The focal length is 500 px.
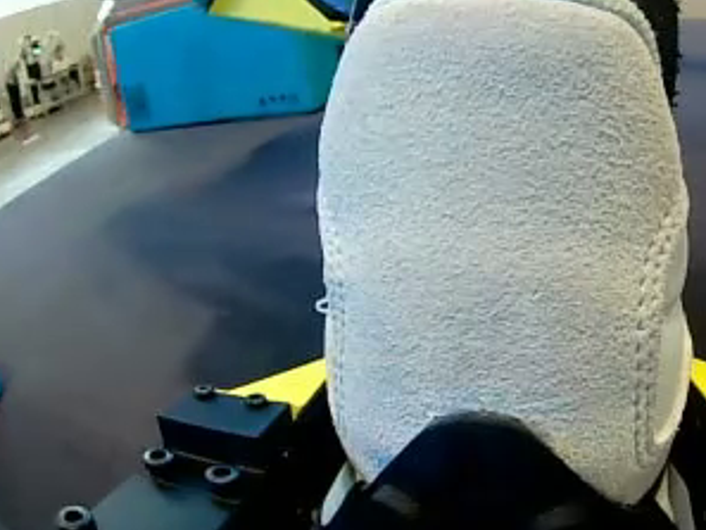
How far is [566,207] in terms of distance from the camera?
0.200ft

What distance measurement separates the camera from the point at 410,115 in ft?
0.217

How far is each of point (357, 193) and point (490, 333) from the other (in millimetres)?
27

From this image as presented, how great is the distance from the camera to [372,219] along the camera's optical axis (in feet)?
0.237

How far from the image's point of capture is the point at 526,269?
0.063 m

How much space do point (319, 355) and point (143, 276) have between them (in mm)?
140

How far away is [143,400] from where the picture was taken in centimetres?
18.8

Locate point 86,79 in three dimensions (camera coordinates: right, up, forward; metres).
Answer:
(-3.337, 1.908, 5.135)

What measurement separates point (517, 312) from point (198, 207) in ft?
1.041

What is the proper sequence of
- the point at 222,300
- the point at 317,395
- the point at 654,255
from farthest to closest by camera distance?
the point at 222,300 > the point at 317,395 > the point at 654,255

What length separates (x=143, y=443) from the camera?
6.60 inches

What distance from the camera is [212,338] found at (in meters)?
0.215

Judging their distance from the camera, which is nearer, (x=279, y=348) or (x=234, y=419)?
(x=234, y=419)

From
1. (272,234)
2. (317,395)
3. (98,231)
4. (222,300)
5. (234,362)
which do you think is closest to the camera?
(317,395)

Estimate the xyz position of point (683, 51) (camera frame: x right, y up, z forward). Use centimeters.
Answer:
(43.7, 28.5, 52.5)

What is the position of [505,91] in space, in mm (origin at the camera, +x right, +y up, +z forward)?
(19, 23, 61)

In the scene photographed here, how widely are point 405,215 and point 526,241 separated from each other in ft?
0.056

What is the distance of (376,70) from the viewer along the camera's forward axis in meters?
0.068

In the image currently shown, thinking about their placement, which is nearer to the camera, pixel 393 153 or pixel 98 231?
pixel 393 153

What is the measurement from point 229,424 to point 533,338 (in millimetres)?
49

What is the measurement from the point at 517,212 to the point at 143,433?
0.167 m

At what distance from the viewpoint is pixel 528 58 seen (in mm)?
59

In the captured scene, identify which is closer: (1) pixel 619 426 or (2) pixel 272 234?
(1) pixel 619 426
